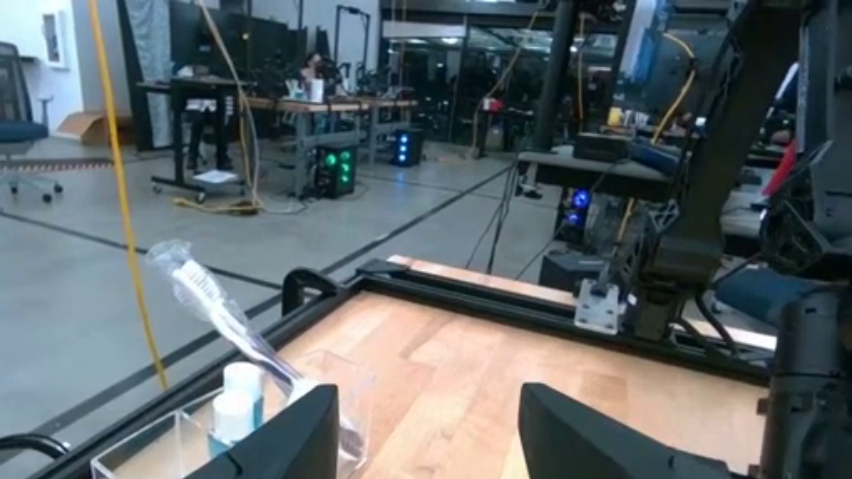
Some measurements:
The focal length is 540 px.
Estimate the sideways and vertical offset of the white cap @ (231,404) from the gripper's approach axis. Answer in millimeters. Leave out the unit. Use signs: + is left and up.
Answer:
(97, -110)
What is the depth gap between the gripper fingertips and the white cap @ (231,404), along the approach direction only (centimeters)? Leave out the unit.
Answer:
19
